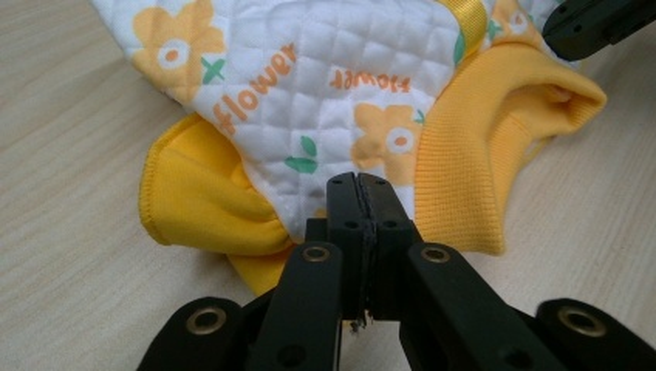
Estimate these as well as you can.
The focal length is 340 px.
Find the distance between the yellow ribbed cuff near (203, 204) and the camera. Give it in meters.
about 0.096 meters
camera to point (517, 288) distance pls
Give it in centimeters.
about 12.3 centimeters
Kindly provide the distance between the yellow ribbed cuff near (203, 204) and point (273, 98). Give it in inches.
about 1.5 inches
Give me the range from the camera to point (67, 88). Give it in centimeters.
about 13.9 centimeters
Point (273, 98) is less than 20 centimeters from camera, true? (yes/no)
yes
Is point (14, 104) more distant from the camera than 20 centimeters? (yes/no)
no
